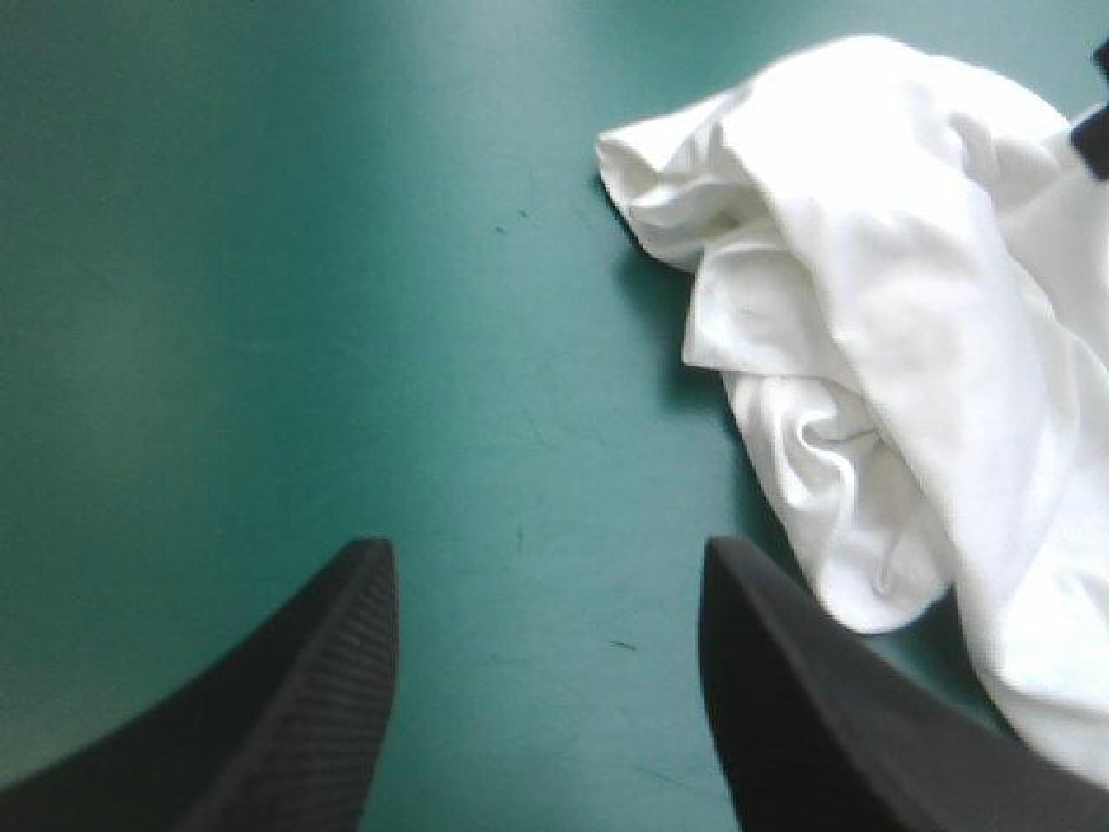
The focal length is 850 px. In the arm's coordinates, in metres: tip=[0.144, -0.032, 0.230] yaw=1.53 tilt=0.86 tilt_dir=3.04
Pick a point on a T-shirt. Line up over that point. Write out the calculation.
T-shirt: pixel (903, 312)
Going straight down, the gripper lands at: (517, 730)
Error right in the image ≈ 0.127 m
Error up in the image ≈ 0.122 m
Image right, in the arm's axes = (cos(yaw), sin(yaw)) = (cos(1.53), sin(1.53)) = (0.041, 0.999)
Image up, in the arm's axes = (-sin(yaw), cos(yaw)) = (-0.999, 0.041)
Move = error right × image right + error up × image up = 0.127 × (0.041, 0.999) + 0.122 × (-0.999, 0.041) = (-0.117, 0.132) m
Goal = tip + move = (0.144, -0.032) + (-0.117, 0.132) = (0.027, 0.100) m
Length of the move = √((-0.117)² + 0.132²) = 0.176 m
Lined up already (within 0.02 m)? 0.176 ≥ 0.02, so no
